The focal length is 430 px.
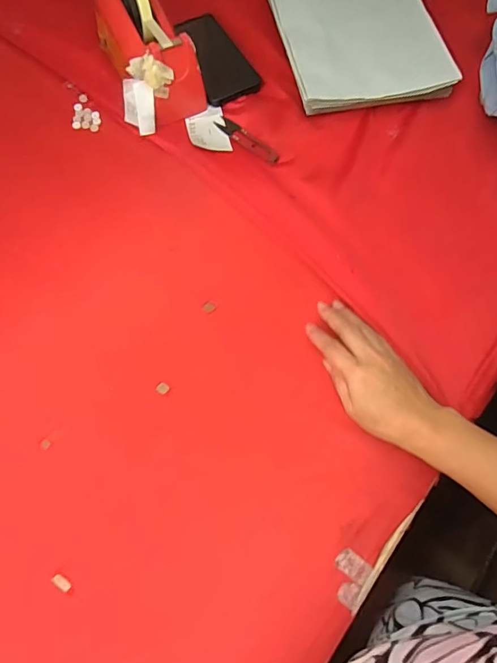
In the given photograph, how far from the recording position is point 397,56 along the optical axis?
1.916 ft

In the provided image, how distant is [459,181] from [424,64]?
0.173 meters

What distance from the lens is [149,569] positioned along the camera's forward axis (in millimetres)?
465

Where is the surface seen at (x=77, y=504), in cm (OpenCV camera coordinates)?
(-17.9, 18.1, 45.0)

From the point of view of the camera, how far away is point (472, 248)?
50.1 centimetres

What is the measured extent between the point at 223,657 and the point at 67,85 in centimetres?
72.8

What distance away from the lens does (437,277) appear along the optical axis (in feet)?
1.584

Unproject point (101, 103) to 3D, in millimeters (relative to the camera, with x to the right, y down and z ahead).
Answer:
(-197, -303, 571)

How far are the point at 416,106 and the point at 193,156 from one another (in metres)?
0.318

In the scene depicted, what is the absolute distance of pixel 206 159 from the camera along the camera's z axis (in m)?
0.539

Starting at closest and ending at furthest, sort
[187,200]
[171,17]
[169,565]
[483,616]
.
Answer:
[483,616], [169,565], [187,200], [171,17]

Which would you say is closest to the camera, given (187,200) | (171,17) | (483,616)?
(483,616)

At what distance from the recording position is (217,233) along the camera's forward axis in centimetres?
50.8

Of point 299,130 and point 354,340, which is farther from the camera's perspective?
point 299,130

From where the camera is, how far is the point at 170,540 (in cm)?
48.2

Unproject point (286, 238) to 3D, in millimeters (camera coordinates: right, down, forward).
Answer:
(44, -108, 496)

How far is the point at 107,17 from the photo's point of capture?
1.797ft

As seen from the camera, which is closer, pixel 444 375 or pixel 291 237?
pixel 444 375

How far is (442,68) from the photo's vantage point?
0.564 m

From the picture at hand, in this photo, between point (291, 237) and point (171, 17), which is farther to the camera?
point (171, 17)

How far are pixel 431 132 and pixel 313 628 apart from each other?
0.624 m

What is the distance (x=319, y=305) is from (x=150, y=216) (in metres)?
0.233

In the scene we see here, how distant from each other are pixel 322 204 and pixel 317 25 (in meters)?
0.276
